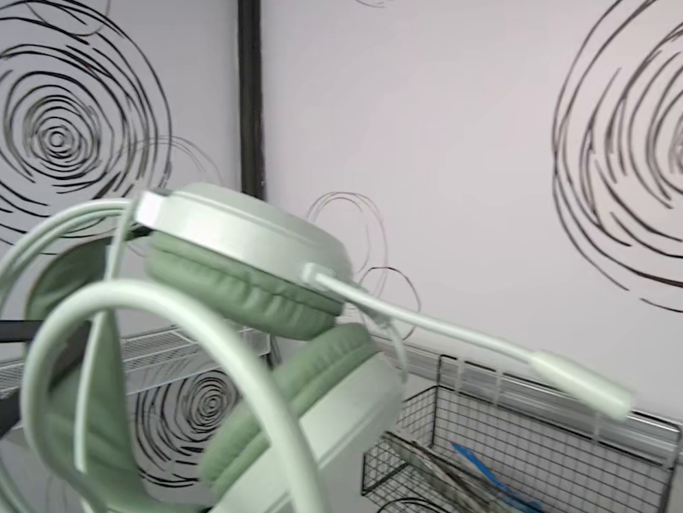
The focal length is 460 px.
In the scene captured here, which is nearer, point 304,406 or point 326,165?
point 304,406

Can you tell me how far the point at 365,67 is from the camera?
27.19 inches

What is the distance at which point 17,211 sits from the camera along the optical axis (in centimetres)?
61.6

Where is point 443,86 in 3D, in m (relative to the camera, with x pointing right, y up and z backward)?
(0.129, 0.200, -0.606)

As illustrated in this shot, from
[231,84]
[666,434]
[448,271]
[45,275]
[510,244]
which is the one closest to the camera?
[45,275]

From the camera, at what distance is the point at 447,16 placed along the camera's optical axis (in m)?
0.59

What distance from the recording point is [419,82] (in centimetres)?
63.1

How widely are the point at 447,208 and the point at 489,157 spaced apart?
8.0cm

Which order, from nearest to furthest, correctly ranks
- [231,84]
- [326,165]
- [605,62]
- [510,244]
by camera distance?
1. [605,62]
2. [510,244]
3. [326,165]
4. [231,84]

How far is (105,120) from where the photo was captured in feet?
2.26

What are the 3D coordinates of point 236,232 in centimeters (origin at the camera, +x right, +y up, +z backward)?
(-4.4, 0.8, -19.3)

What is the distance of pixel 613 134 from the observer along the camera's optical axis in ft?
1.57

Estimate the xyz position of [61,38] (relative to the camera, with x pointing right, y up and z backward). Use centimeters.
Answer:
(-37.9, 27.3, -64.4)

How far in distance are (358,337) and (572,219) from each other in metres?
0.40

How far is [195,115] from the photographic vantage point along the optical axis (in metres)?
0.79

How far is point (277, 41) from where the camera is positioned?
0.82m

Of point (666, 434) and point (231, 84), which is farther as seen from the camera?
point (231, 84)

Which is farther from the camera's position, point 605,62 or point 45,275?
point 605,62

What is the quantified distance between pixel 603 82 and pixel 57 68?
0.67 m

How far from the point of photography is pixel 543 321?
0.54 meters

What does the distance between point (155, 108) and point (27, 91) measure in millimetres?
173

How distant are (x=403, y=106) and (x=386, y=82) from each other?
4.5 cm

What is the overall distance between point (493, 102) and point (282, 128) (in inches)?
15.35
